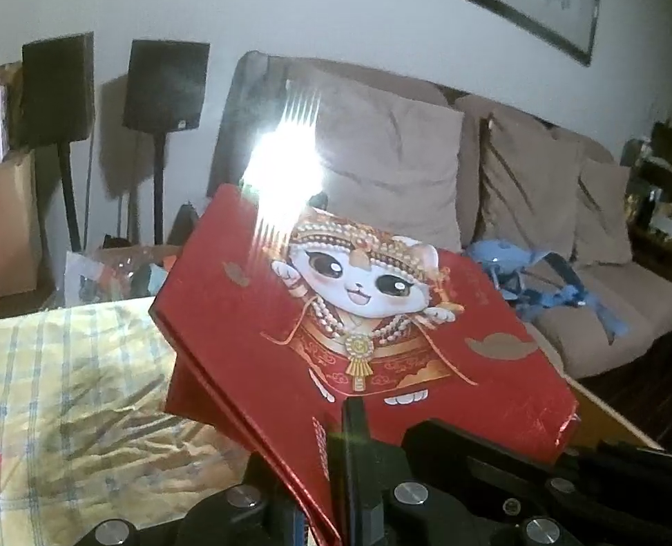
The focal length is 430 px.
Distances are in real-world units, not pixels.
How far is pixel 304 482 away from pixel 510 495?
0.054 m

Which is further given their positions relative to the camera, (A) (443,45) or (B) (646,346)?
(A) (443,45)

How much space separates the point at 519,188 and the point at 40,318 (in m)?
1.359

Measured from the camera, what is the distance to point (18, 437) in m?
0.236

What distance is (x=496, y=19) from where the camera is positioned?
4.465ft

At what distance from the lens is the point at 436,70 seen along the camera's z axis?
4.430ft

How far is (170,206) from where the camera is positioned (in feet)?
3.803

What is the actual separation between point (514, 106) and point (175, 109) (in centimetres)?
134.1

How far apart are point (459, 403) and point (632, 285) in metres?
1.736

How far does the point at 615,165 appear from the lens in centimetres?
166.4

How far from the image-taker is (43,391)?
28.5cm

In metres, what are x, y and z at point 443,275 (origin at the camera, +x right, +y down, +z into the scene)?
(0.054, 0.001, 0.212)

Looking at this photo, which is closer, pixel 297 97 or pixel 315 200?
pixel 315 200

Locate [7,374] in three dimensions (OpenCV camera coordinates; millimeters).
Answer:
(-292, 85, 289)

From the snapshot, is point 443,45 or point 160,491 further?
point 443,45

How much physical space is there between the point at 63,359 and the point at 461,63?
1.527m

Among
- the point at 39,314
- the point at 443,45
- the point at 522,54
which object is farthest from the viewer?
the point at 522,54

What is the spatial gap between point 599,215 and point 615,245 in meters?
0.172

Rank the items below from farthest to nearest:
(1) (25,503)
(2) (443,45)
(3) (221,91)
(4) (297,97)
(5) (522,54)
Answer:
(5) (522,54) → (2) (443,45) → (3) (221,91) → (4) (297,97) → (1) (25,503)

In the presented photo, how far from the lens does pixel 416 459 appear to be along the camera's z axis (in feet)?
0.392

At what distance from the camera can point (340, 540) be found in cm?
7.9

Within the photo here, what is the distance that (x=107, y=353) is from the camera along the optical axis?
1.137ft

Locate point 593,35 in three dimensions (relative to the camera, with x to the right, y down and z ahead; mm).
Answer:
(1301, -1225, 1624)
